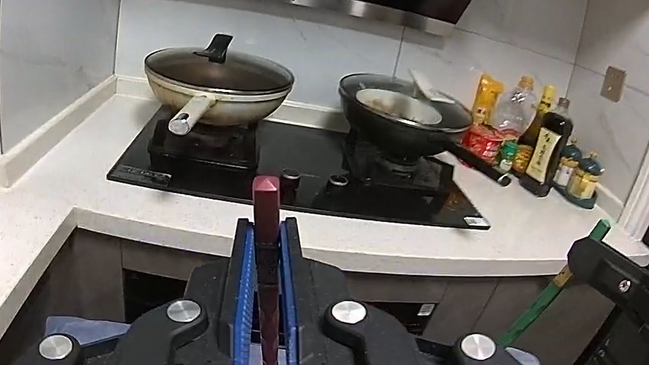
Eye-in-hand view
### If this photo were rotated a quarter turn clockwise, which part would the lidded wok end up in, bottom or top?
top

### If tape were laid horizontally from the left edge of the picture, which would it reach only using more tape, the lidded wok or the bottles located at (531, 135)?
the bottles

